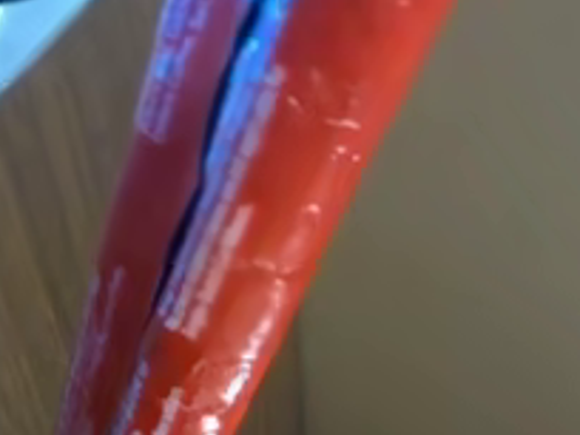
closer: the spot at (422,143) or the spot at (120,291) - the spot at (120,291)
viewer distance to the spot at (92,103) - 9.1 in
camera-to-spot at (501,197) distance - 12.8 in
range to the spot at (521,274) - 13.9 in
